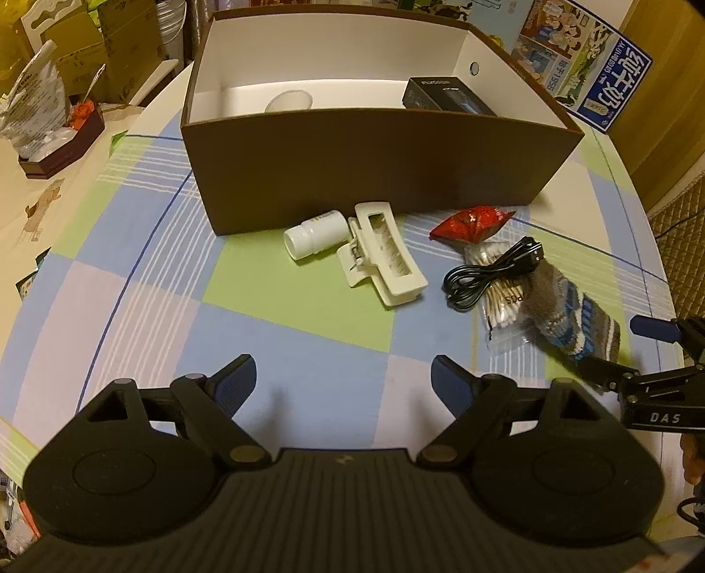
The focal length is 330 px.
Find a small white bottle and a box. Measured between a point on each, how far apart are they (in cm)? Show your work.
Small white bottle: at (324, 231), depth ≈ 25.5 cm
Box: at (275, 169), depth ≈ 21.2 cm
Offset across the image ≈ 4.8 cm
Depth offset = 25.5 - 21.2 = 4.3 cm
Total distance = √(offset across the image² + depth offset²) = √(4.8² + 4.3²) = 6.4 cm
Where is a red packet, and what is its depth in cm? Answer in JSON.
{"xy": [471, 225], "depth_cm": 25.5}
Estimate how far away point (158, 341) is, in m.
0.22
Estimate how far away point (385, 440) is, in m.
0.21
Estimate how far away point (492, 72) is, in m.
0.33
